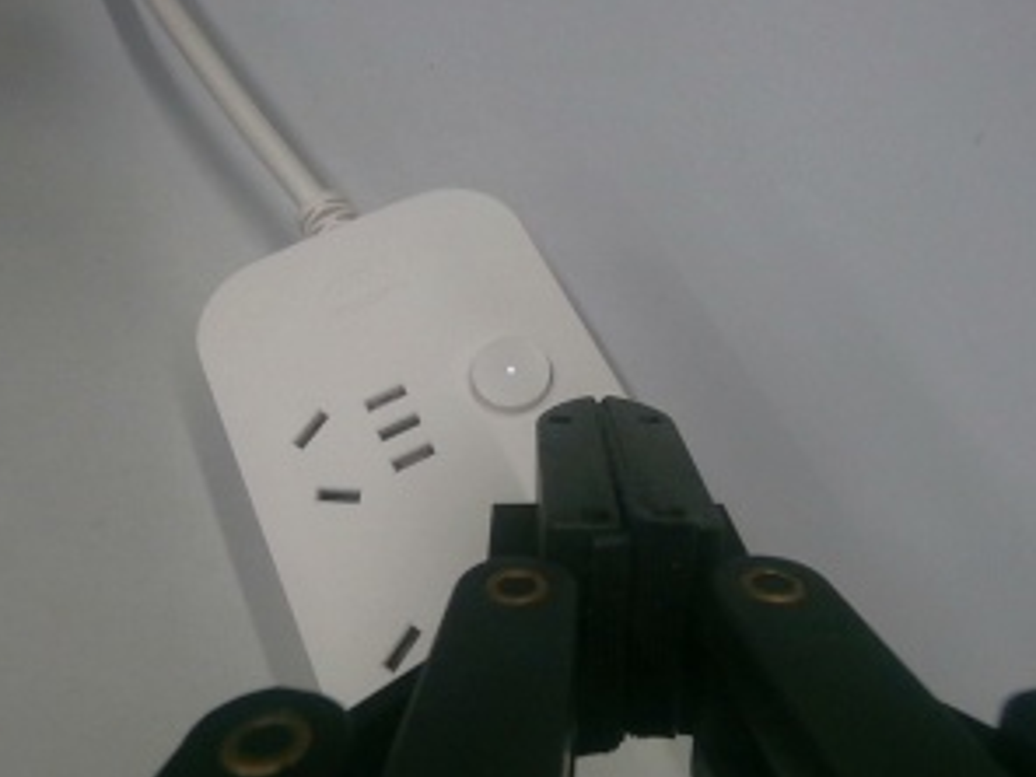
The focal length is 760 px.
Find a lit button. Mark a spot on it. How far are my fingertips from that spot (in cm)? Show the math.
Where the fingertips would meet: pixel (577, 457), depth ≈ 11.2 cm
Lit button: pixel (509, 372), depth ≈ 13.7 cm
Forward = object depth - fingertip depth = 13.7 - 11.2 = 2.5 cm
Right of the fingertips ≈ -1.0 cm
Down from the fingertips ≈ -1.4 cm
Distance = sqrt(forward^2 + right^2 + down^2) = sqrt(2.5^2 + (-1.0)^2 + (-1.4)^2) = 3.0 cm
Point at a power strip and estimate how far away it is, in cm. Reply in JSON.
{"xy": [372, 449], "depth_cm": 13.4}
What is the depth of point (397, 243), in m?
0.151
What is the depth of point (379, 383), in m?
0.139
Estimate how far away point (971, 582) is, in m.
0.153
